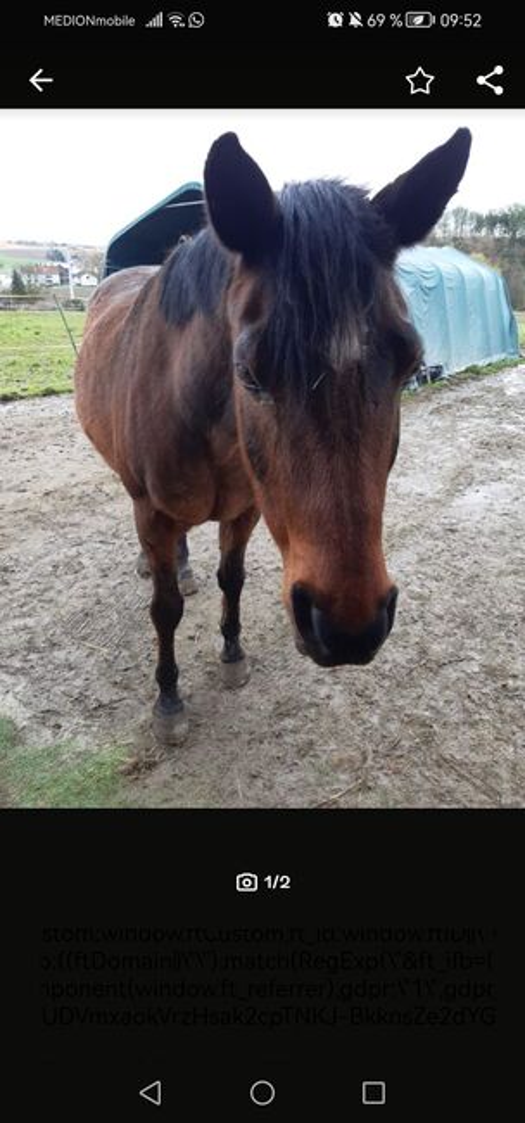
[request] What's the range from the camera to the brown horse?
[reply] 1.96 meters
